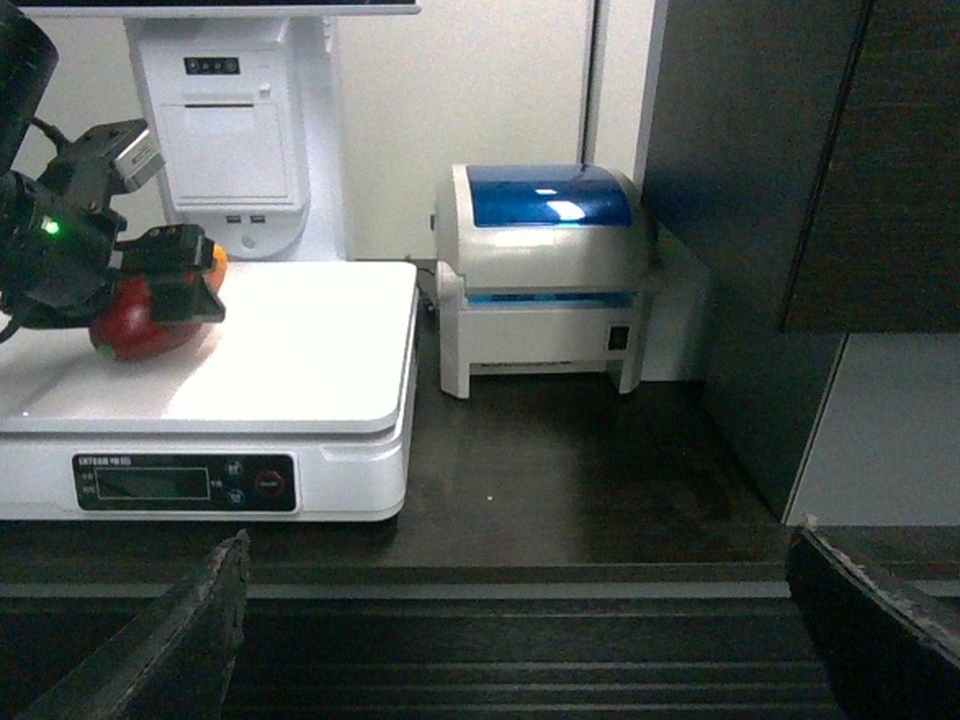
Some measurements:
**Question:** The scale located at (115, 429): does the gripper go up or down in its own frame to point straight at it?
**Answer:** down

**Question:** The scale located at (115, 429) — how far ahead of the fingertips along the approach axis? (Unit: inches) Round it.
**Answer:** about 9 in

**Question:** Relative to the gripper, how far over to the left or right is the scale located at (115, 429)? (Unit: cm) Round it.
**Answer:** 20 cm left

